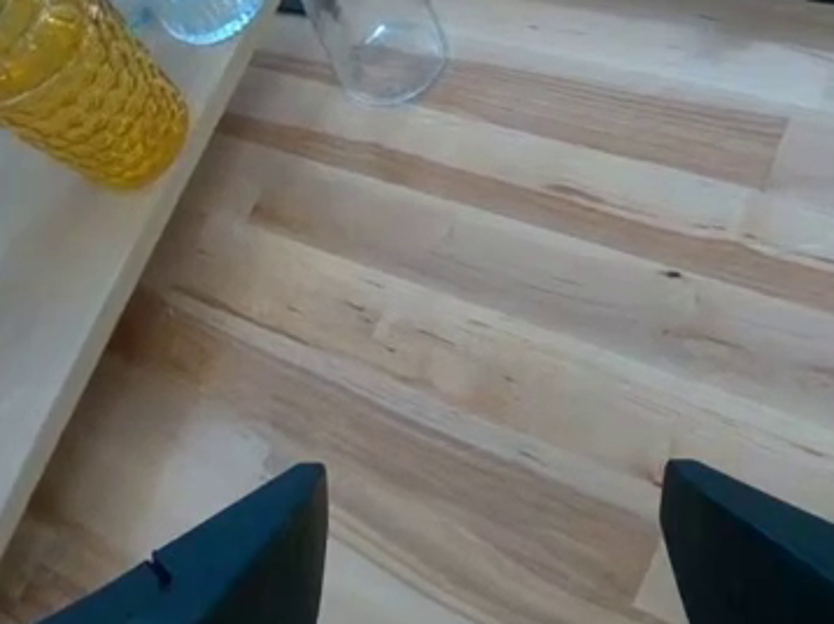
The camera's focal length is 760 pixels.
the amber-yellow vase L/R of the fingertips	left
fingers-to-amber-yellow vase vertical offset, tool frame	up: 6 cm
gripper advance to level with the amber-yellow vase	21 cm
